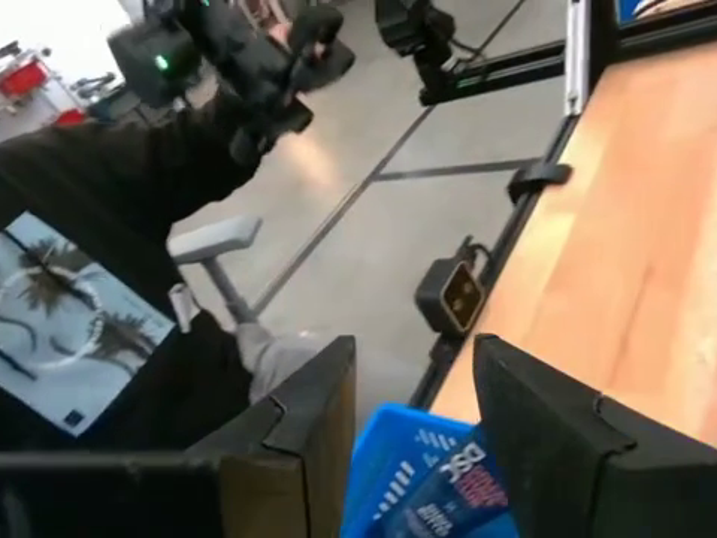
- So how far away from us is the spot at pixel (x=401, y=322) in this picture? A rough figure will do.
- 1.7 m
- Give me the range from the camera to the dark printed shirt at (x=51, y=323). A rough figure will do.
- 0.6 m
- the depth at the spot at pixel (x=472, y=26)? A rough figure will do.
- 3.6 m
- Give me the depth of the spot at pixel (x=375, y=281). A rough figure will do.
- 2.0 m
